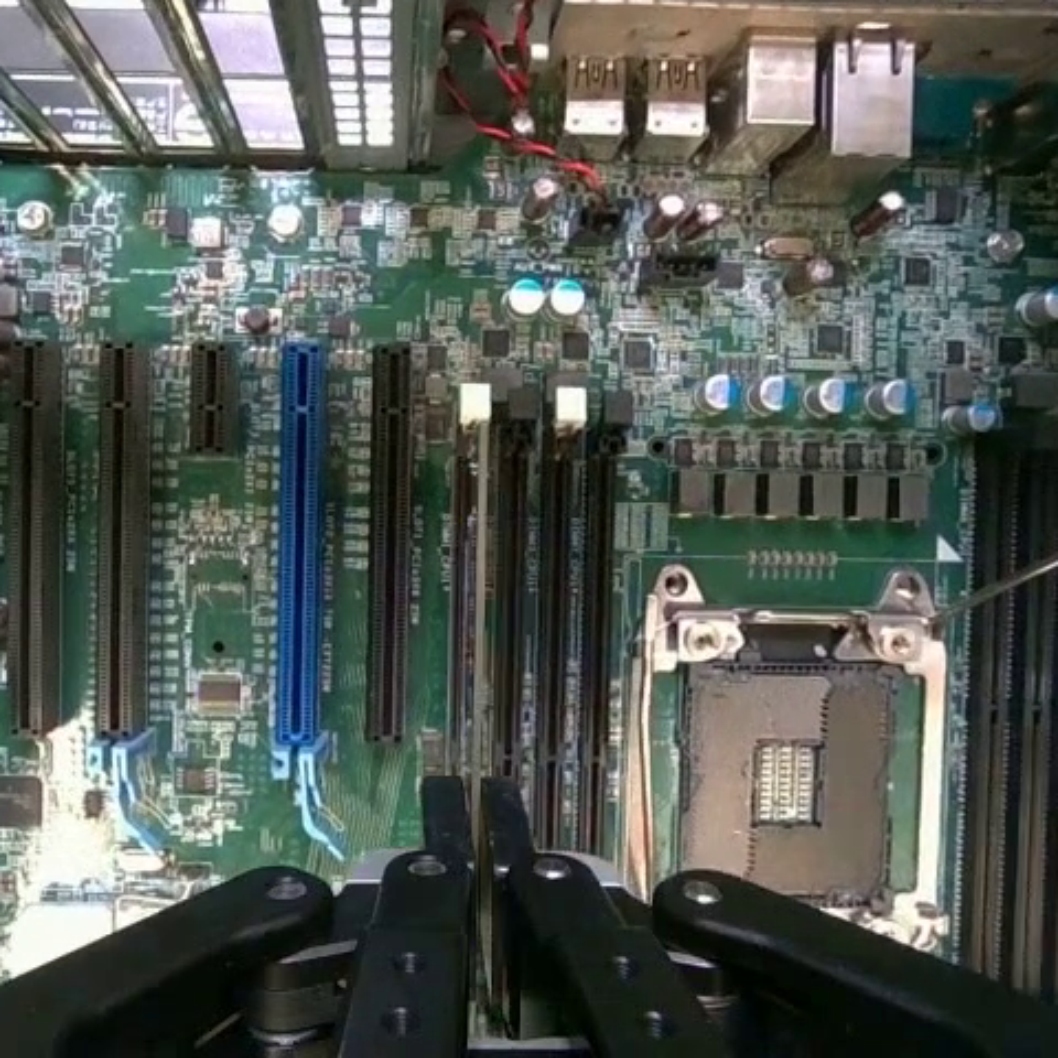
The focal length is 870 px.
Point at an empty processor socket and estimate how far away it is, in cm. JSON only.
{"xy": [790, 748], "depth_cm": 20.5}
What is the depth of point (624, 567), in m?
0.205
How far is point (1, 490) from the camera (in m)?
0.202
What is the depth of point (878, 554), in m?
0.205
